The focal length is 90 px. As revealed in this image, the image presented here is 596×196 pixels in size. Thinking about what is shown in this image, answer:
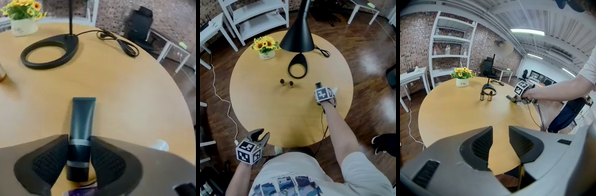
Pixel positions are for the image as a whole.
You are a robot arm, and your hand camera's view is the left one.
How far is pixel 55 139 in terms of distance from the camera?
91mm

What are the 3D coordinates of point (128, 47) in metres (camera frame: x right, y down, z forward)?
(0.124, -0.190, 0.313)

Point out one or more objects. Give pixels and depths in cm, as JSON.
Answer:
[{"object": "dark tube", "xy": [83, 117], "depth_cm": 12.1}]

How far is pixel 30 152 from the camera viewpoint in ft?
0.178

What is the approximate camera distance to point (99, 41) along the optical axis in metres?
0.335

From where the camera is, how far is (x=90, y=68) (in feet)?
0.702

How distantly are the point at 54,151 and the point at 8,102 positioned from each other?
12.6cm

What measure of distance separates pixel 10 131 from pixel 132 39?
2127 mm

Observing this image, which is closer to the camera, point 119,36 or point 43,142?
point 43,142

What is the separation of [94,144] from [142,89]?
177 mm

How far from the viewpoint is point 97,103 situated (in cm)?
16.2

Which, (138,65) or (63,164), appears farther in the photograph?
(138,65)

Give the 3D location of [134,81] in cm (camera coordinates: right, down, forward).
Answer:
(9.5, -4.1, 22.8)

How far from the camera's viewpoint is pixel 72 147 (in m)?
0.108

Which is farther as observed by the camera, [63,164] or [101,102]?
[101,102]

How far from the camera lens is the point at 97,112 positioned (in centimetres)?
15.2

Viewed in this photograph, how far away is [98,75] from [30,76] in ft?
0.511

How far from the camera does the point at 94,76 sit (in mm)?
201
